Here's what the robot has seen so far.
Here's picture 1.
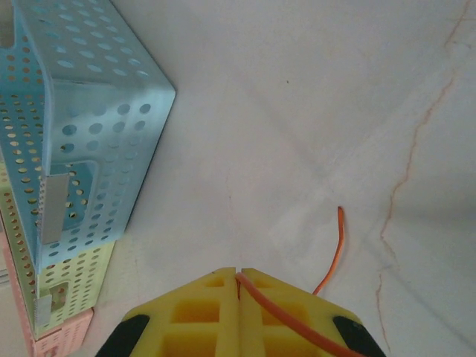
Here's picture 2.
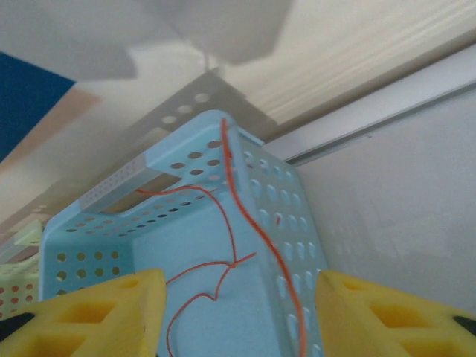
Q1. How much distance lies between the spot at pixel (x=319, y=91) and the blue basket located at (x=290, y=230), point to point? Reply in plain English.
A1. The segment joining the spot at pixel (x=319, y=91) and the blue basket located at (x=290, y=230) has a length of 9.4 centimeters.

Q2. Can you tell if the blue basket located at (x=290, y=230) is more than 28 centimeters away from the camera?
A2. nope

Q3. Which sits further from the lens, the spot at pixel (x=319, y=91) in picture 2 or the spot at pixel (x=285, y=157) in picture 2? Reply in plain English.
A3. Of the spot at pixel (x=285, y=157) in picture 2 and the spot at pixel (x=319, y=91) in picture 2, the one sitting further away is the spot at pixel (x=285, y=157) in picture 2.

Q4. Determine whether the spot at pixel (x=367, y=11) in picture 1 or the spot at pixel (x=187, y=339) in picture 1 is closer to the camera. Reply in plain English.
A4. The nearer to the camera, of the spot at pixel (x=367, y=11) in picture 1 and the spot at pixel (x=187, y=339) in picture 1, is the spot at pixel (x=187, y=339) in picture 1.

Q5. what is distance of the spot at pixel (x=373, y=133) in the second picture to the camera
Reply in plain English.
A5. The camera is separated from the spot at pixel (x=373, y=133) in the second picture by 17.7 centimeters.

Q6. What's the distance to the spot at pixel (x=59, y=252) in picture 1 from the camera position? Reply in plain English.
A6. The distance between the lens and the spot at pixel (x=59, y=252) in picture 1 is 25.4 centimeters.

